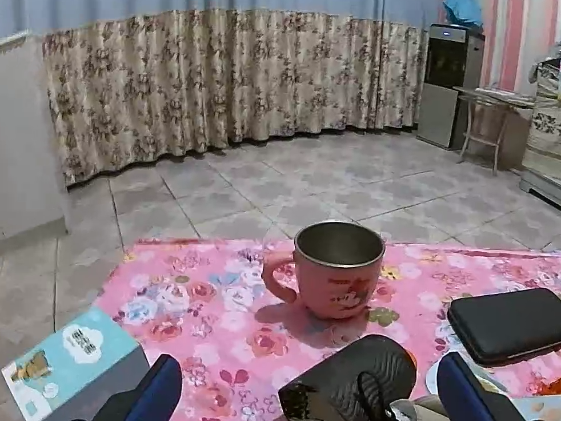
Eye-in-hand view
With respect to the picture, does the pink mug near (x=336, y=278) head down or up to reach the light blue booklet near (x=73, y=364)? down
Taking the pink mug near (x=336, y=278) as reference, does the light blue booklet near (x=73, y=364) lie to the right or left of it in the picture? left
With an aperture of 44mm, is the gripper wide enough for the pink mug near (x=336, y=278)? no
